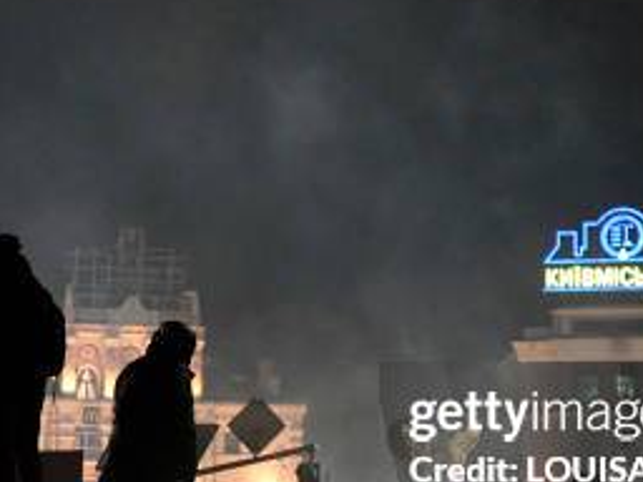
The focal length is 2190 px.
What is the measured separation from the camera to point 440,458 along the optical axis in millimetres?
47759

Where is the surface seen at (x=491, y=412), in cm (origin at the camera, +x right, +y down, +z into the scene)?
(296, 301, 3835)

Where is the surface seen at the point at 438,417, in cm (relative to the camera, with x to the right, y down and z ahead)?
(250, 379, 4689)

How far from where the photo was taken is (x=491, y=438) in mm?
52441

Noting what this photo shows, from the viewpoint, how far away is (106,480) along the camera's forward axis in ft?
47.4

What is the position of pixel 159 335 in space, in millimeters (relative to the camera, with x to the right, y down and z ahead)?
(-1067, 621, 14394)

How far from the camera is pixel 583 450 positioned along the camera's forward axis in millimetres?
48284

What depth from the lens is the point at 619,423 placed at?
45.0m

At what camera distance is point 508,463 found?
45399 millimetres

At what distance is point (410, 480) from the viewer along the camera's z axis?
42.0m

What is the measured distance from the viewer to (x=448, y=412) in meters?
47.5

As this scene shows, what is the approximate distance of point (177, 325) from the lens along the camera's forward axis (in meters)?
14.3
